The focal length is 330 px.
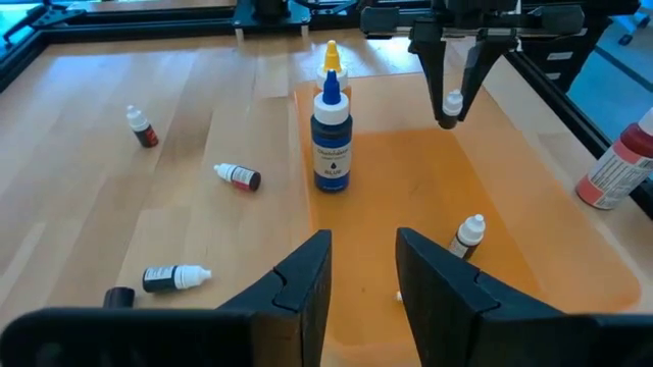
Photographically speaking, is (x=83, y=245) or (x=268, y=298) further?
(x=83, y=245)

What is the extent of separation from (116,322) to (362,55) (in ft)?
1.71

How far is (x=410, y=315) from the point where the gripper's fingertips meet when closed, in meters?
0.03

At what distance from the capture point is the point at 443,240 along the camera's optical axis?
0.28 metres

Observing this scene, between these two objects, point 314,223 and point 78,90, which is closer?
point 314,223

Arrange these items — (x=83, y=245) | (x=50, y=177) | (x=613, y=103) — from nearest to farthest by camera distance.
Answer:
(x=83, y=245), (x=50, y=177), (x=613, y=103)

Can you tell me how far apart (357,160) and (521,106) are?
235mm

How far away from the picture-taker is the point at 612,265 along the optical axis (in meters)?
0.27

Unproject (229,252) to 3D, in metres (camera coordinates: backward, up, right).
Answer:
(-0.278, -0.055, -0.085)

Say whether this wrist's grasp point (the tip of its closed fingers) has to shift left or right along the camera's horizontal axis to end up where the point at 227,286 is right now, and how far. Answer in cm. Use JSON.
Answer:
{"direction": "left", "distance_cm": 9.0}

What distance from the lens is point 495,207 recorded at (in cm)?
30.8

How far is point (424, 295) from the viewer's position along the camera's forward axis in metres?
0.08

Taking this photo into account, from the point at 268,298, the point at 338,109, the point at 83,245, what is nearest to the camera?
the point at 268,298

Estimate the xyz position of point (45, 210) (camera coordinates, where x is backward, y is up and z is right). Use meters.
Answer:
(-0.308, -0.022, -0.268)

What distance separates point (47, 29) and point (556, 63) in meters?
0.90

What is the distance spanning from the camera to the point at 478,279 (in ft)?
0.23

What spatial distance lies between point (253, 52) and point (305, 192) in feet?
0.99

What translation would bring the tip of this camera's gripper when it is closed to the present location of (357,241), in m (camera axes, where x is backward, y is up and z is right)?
(-0.175, -0.027, 0.014)

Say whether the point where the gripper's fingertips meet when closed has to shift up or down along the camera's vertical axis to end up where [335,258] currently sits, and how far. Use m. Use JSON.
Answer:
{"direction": "down", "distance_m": 0.040}

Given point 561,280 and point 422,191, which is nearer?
point 561,280

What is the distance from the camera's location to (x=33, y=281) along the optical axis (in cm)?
26.0

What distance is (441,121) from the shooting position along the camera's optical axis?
1.062 ft

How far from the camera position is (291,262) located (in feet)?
0.26

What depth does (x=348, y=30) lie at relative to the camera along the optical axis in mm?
561

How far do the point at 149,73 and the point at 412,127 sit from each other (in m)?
0.38

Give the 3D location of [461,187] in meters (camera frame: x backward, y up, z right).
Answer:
(-0.326, 0.000, 0.131)

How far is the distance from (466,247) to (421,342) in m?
0.18
